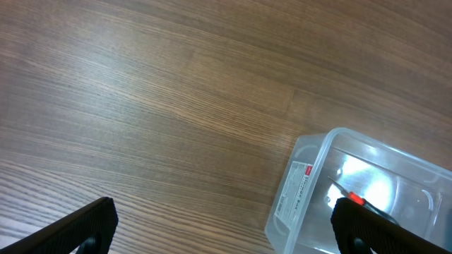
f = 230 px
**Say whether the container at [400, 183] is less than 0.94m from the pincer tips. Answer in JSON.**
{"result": true}

